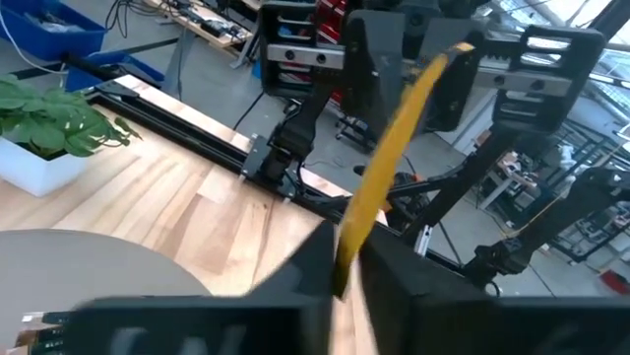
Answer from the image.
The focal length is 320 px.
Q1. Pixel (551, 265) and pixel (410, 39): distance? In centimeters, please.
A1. 532.0 cm

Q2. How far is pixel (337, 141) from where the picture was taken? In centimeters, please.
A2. 387.4 cm

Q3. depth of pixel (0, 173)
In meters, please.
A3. 0.382 m

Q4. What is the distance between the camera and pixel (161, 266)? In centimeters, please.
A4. 41.4 cm

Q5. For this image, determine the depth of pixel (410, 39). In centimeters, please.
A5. 17.5 cm

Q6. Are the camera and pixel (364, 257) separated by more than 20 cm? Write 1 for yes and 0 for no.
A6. 0

